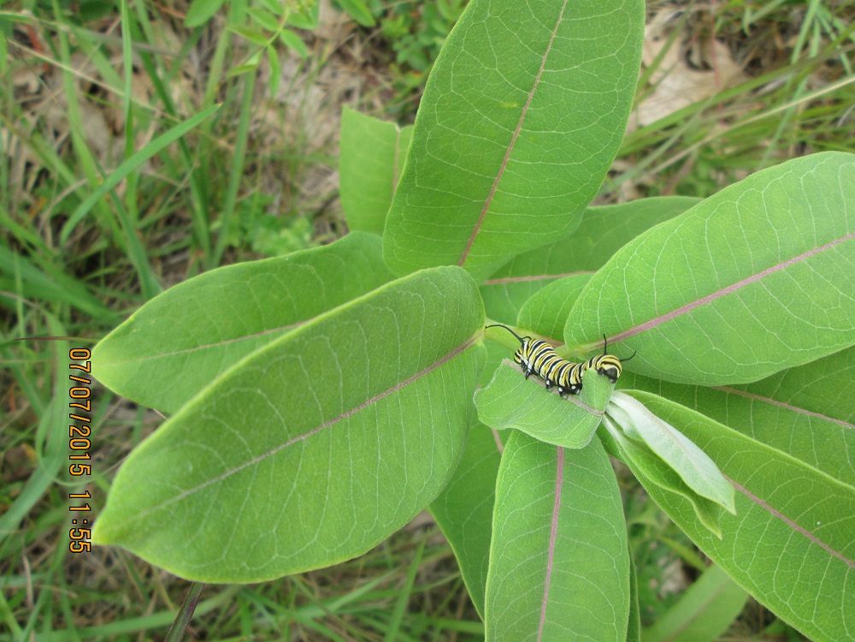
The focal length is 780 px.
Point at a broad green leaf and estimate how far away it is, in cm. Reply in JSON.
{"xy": [308, 439], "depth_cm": 23.5}
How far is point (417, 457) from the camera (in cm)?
26.9
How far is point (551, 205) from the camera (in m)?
0.335
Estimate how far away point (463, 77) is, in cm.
29.2
